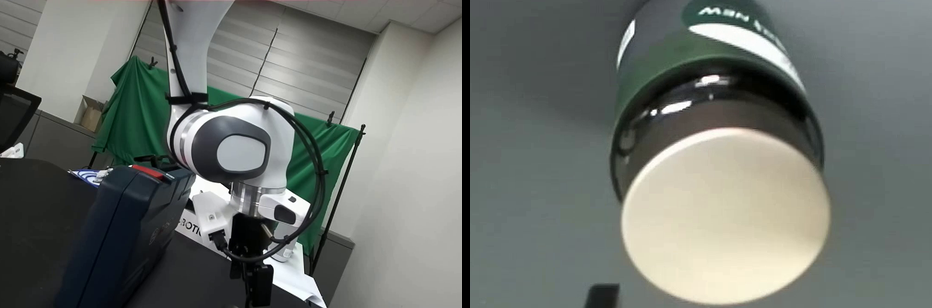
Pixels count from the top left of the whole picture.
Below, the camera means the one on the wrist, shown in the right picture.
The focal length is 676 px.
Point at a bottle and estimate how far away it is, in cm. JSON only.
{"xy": [720, 148], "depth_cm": 16.5}
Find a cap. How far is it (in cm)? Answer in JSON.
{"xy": [724, 221], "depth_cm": 17.5}
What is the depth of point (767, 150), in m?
0.165
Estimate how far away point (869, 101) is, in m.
0.288
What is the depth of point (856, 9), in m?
0.265
